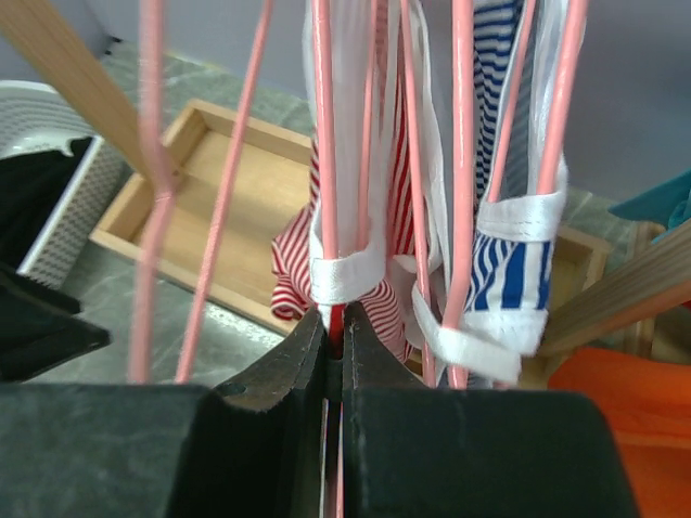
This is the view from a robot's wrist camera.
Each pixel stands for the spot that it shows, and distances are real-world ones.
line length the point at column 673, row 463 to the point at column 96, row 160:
62.7 cm
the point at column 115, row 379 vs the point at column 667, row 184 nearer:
the point at column 667, row 184
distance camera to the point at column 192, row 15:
61.0 cm
